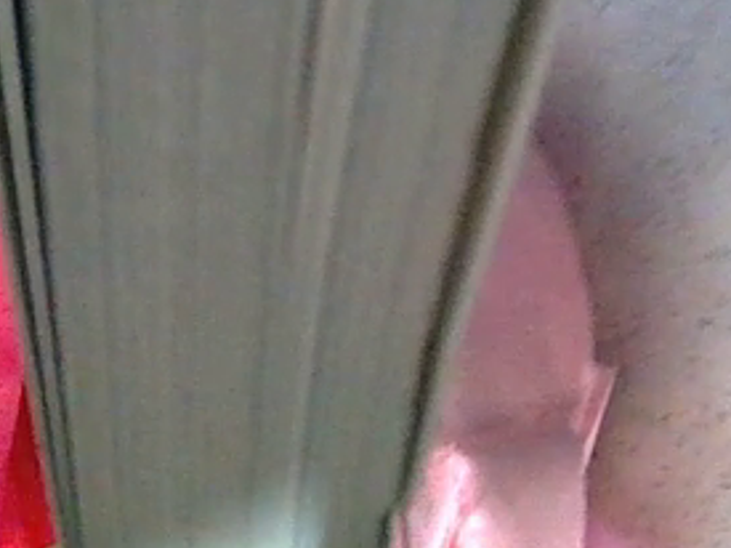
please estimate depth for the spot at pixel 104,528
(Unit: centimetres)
Around 5.7 centimetres.
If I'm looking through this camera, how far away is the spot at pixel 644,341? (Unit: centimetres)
Around 33.1 centimetres.
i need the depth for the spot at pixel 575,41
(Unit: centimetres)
Around 35.6 centimetres.
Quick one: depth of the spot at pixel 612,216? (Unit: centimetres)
Around 34.2 centimetres.
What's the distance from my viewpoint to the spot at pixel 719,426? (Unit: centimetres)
Around 31.2 centimetres.
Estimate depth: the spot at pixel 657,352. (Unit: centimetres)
Around 32.8 centimetres.
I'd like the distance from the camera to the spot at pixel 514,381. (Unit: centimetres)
Around 28.8 centimetres.
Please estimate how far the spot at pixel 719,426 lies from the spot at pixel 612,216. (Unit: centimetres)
Around 7.1 centimetres.
